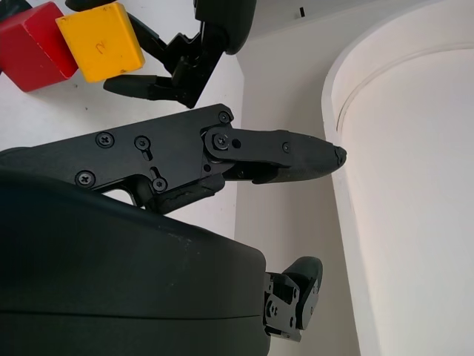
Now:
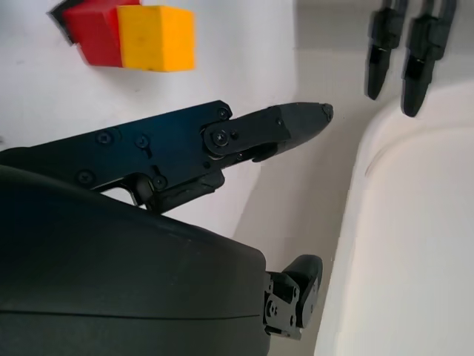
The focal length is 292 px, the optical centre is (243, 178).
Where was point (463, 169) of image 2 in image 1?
[421, 97]
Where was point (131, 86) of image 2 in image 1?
[80, 107]
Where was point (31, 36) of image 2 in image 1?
out of view
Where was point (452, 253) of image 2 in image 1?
[441, 173]
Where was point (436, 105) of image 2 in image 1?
[376, 49]
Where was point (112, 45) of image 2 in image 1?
[44, 59]
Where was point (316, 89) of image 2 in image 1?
[262, 73]
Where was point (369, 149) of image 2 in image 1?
[332, 107]
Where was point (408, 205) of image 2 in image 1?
[385, 145]
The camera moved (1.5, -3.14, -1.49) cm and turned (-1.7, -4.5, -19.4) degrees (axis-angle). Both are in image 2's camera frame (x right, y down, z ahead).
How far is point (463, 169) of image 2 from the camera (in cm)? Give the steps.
Match in image 1: (421, 97)
Lens distortion: small
Corrected for the turn = (421, 97) rotated by (1.7, 4.5, 19.4) degrees = (475, 155)
Shift in y = 155 - 169 = -14 px
Pixels from centre = 155 - 178 = -23 px
Depth = (focal length * move down - pixels from centre * move ahead) / shift = (292 * (-3.14) - (-23) * (-1.49)) / (-14) = (-916.88 - 34.27) / (-14) = -951.15 / (-14) = 67.9 cm
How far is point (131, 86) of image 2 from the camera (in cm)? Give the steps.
Match in image 1: (80, 107)
Lens distortion: small
Corrected for the turn = (80, 107) rotated by (1.7, 4.5, 19.4) degrees = (140, 55)
Shift in y = 55 - 86 = -31 px
Pixels from centre = 55 - 178 = -123 px
Depth = (focal length * move down - pixels from centre * move ahead) / shift = (292 * (-3.14) - (-123) * (-1.49)) / (-31) = (-916.88 - 183.27) / (-31) = -1100.15 / (-31) = 35.5 cm
